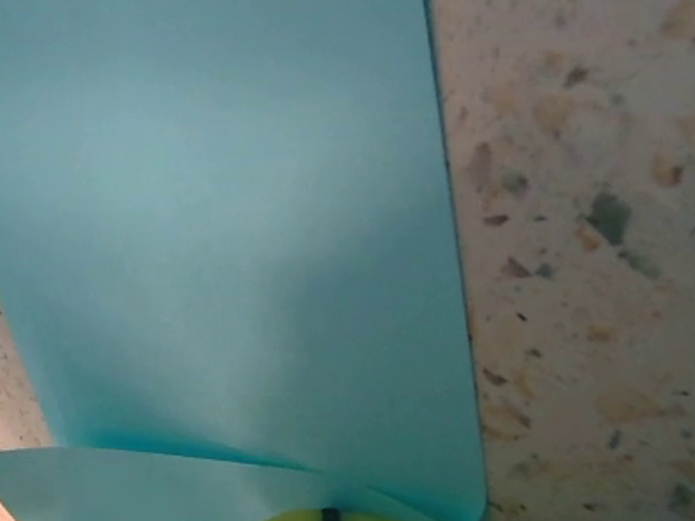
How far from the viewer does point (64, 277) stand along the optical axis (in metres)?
0.113

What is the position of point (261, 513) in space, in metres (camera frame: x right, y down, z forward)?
(-0.013, 0.037, 0.101)

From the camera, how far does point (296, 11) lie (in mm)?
68

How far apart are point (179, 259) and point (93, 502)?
0.065 m

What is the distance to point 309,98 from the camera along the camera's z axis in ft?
0.231

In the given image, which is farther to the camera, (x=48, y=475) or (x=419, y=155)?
(x=48, y=475)

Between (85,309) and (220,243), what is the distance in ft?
0.128

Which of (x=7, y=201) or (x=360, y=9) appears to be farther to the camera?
(x=7, y=201)

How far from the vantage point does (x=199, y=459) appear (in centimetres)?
10.6

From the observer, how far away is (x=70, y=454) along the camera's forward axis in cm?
12.8

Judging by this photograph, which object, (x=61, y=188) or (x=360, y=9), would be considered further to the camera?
(x=61, y=188)

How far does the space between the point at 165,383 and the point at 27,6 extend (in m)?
0.057

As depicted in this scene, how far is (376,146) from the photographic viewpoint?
6.8 cm

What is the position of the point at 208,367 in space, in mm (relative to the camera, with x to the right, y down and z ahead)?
(-20, 15, 97)

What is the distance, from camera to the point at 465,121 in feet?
0.202

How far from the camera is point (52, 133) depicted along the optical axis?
10.0 cm

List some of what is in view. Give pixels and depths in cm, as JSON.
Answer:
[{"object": "sheet", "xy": [185, 158], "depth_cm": 8.4}]

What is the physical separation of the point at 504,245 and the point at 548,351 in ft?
0.035
